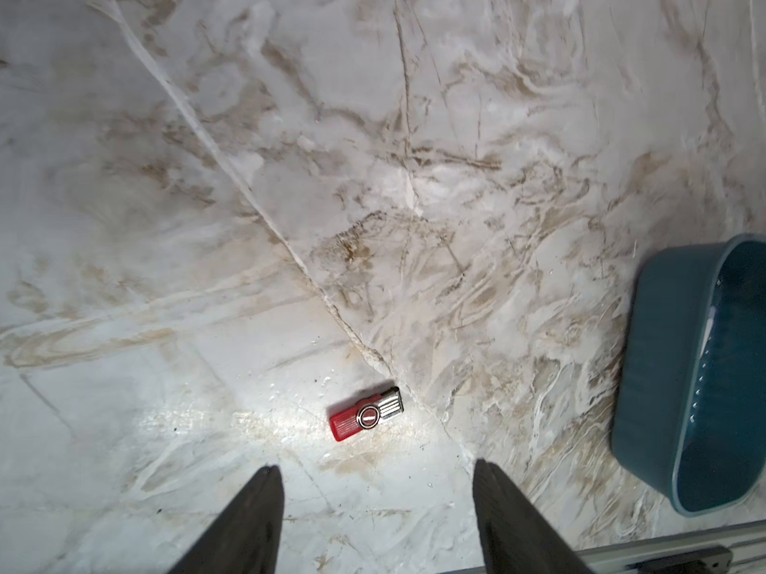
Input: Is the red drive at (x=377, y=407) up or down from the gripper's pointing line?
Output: down
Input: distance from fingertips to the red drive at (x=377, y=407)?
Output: roughly 5.4 in
